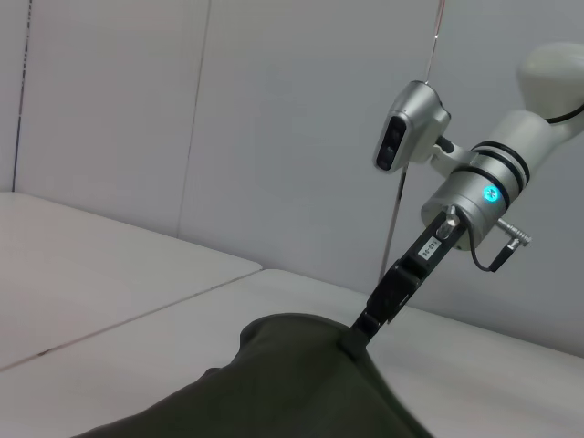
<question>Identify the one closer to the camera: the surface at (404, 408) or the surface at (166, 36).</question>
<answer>Comparing how far the surface at (404, 408) and the surface at (166, 36) are from the camera, the nearer is the surface at (404, 408).</answer>
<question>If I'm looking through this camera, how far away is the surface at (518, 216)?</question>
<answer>Along the camera's viewing axis, the surface at (518, 216) is 771 mm out.</answer>
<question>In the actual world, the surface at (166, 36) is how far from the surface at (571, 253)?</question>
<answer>The surface at (571, 253) lies at a distance from the surface at (166, 36) of about 714 mm.</answer>
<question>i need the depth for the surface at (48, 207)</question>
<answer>Looking through the camera, the surface at (48, 207) is about 1034 mm away.</answer>
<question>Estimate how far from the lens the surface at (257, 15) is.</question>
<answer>In this image, the depth of the surface at (257, 15) is roughly 882 mm.</answer>
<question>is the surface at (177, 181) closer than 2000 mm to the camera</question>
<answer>yep</answer>
